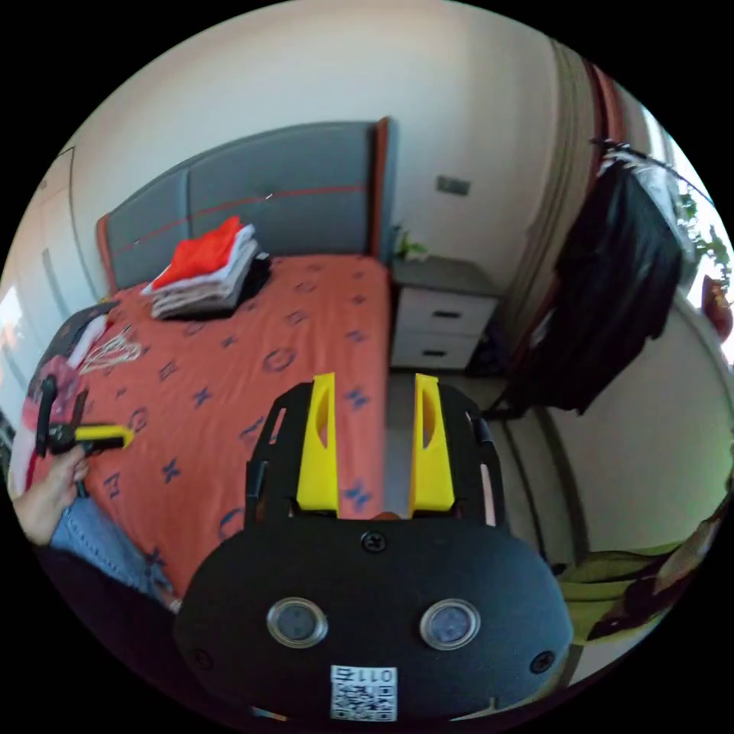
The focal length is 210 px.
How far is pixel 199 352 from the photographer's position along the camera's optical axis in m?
0.340

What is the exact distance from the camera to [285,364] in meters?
0.320

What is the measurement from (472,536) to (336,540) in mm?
35

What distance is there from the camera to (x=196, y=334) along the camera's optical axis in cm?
36.0

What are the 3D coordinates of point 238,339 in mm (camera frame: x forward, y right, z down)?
(364, -250, -66)

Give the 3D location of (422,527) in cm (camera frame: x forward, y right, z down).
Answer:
(4.6, 1.4, 4.0)

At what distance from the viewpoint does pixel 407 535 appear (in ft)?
0.146

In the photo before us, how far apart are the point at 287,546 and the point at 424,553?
0.034m

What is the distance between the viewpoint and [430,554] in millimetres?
40

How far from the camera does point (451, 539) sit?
4.3 centimetres

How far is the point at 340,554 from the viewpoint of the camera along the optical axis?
4.1 cm

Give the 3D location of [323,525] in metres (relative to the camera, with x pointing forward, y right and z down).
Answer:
(0.047, -0.012, 0.039)

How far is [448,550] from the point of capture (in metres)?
0.040

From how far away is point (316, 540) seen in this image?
4.4 cm
